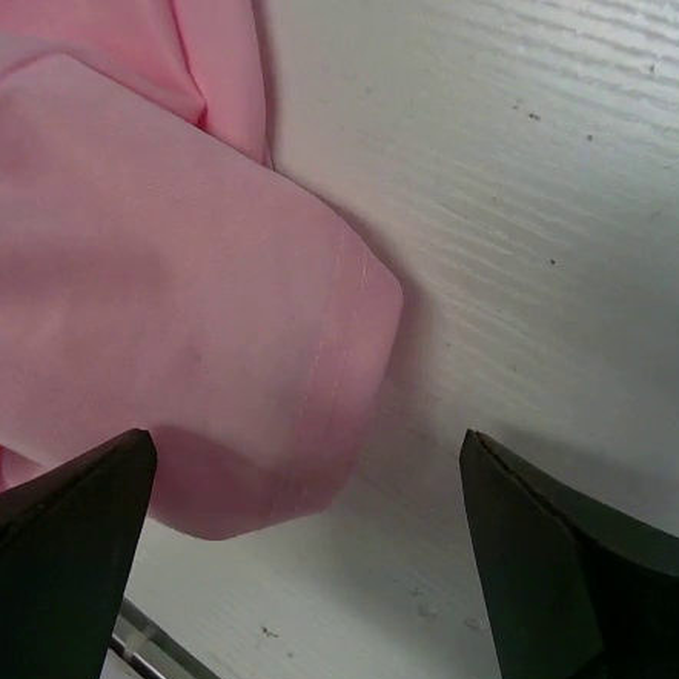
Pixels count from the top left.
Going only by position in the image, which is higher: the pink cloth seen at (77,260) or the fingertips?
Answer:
the pink cloth seen at (77,260)
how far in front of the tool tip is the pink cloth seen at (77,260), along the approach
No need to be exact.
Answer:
4 centimetres
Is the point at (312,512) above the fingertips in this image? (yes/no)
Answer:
no
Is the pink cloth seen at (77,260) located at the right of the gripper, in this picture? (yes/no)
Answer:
no
